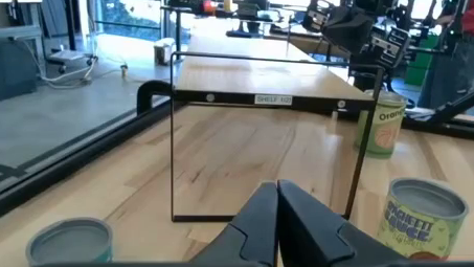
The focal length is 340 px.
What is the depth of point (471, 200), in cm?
45.8
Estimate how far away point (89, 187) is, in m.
0.410
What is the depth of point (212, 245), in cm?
6.6
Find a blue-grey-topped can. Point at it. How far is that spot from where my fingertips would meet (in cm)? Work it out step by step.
Where the fingertips would meet: pixel (275, 196), depth ≈ 11.0 cm
Blue-grey-topped can: pixel (74, 241), depth ≈ 29.0 cm
Forward = object depth − fingertip depth = 29.0 − 11.0 = 18.0 cm
Right of the fingertips ≈ -15.6 cm
Down from the fingertips ≈ 7.1 cm
Total distance = √(forward² + right² + down²) = √(18.0² + (-15.6)² + 7.1²) = 24.9 cm
